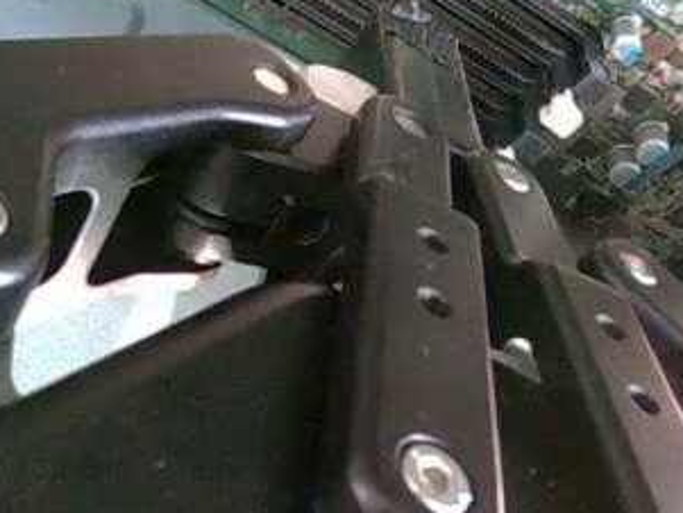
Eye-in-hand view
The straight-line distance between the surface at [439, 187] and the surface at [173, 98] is 31 millimetres.
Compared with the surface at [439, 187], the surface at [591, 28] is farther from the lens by 107 millimetres.
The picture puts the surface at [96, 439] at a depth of 59 millimetres.
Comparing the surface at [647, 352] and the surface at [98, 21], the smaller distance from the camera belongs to the surface at [647, 352].
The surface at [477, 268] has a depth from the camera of 89 millimetres.
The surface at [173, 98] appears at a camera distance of 96 millimetres.
